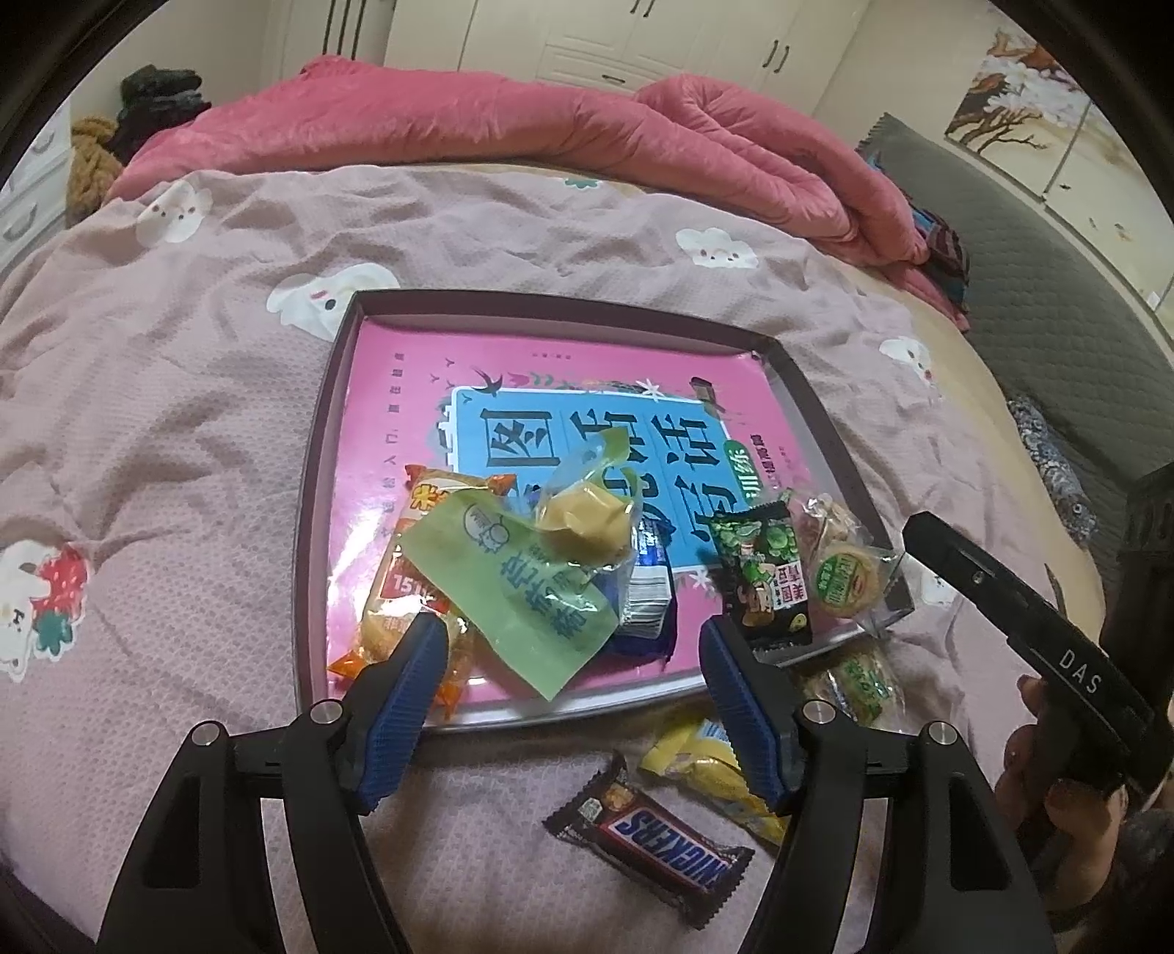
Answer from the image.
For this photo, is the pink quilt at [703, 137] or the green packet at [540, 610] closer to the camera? That would be the green packet.
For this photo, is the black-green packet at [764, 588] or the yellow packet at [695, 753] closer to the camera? That would be the yellow packet.
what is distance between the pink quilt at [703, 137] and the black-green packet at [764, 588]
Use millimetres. Around 743 millimetres, point to point.
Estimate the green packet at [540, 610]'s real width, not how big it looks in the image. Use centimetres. Somewhere near 3.7 centimetres.
